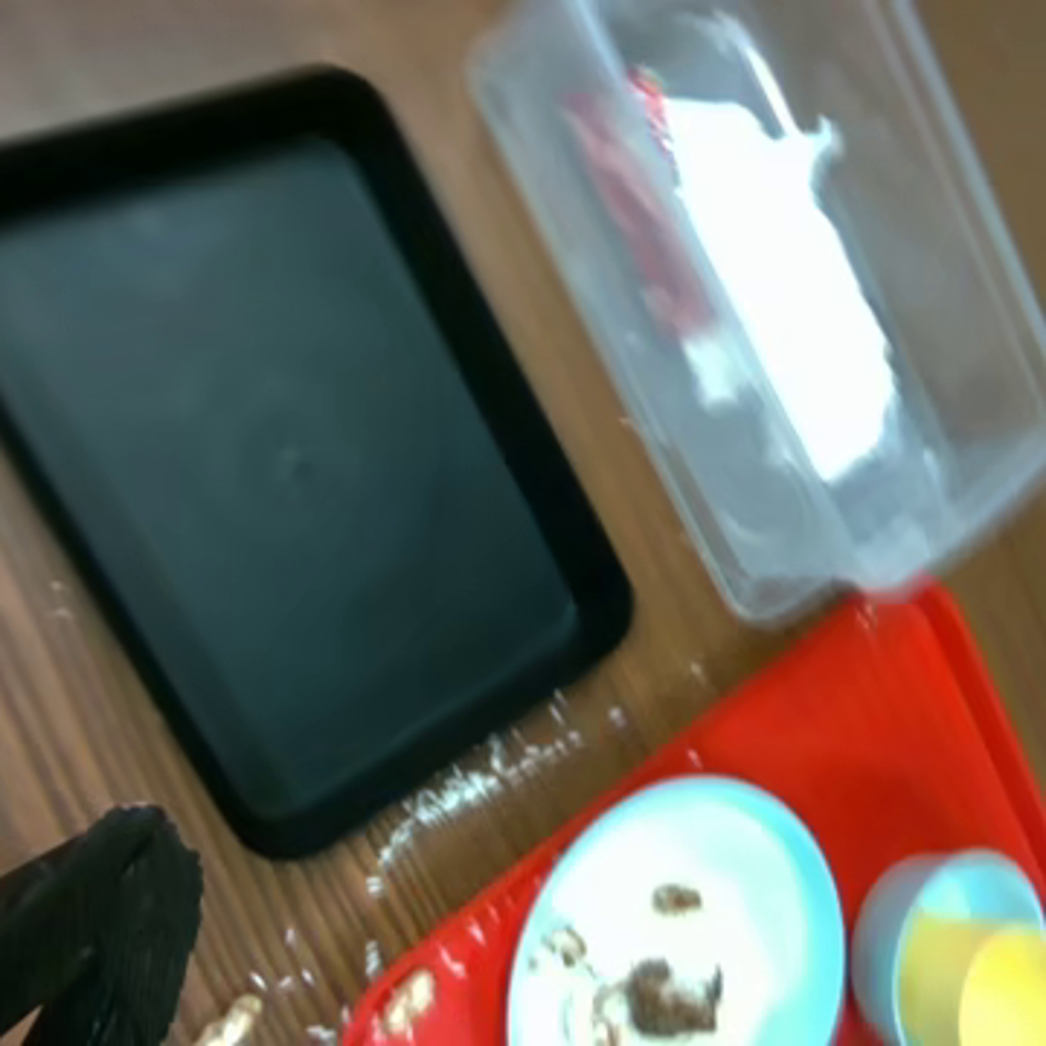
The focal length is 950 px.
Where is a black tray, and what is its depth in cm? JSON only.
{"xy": [210, 318], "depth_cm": 38.1}
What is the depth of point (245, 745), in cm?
37.2
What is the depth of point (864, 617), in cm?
54.0
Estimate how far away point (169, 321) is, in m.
0.373
